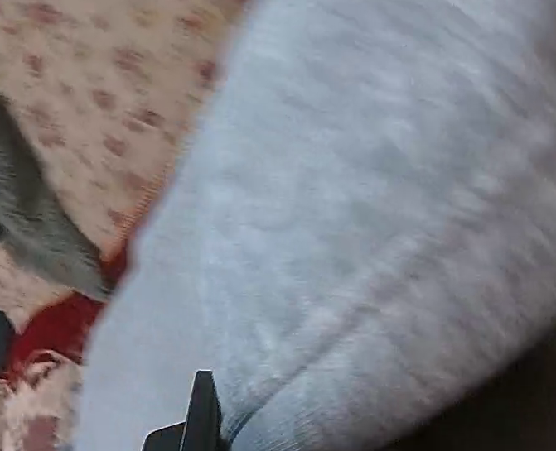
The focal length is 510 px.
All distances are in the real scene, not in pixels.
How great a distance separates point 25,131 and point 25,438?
50.2 centimetres

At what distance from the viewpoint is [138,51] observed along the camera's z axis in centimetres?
46.0

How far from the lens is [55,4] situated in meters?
0.456

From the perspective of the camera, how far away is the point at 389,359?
7.6 cm

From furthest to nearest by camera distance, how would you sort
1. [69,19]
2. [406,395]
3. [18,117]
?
1. [18,117]
2. [69,19]
3. [406,395]

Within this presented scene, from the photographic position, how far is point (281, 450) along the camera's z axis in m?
0.085

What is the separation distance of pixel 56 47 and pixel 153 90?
0.132 m

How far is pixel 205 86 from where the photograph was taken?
1.516 feet

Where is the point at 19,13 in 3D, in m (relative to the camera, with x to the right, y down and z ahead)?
(-0.279, -0.238, 0.473)

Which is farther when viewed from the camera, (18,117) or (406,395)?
(18,117)

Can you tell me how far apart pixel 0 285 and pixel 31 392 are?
25.7 centimetres

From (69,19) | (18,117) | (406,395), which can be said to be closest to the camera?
(406,395)

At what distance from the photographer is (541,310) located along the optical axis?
6.7cm

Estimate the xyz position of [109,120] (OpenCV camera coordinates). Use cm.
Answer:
(-18.3, -11.7, 52.8)

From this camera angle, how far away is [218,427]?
0.321 feet

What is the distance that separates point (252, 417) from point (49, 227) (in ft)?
2.090

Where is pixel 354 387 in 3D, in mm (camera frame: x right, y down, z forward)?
(12, 26, 78)

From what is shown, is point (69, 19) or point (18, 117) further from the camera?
point (18, 117)

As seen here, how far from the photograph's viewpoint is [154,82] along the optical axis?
0.475 metres

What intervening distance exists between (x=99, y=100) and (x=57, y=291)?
41.5cm

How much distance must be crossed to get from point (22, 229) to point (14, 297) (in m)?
0.332

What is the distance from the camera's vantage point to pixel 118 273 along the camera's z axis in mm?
686
